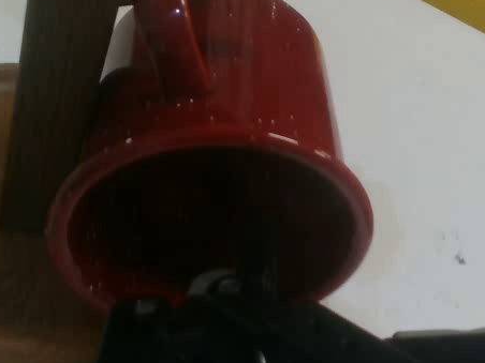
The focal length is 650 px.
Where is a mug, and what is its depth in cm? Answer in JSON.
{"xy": [211, 168], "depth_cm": 25.3}
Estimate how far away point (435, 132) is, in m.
0.417
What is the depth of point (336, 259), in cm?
21.9
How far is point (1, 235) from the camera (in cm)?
25.3
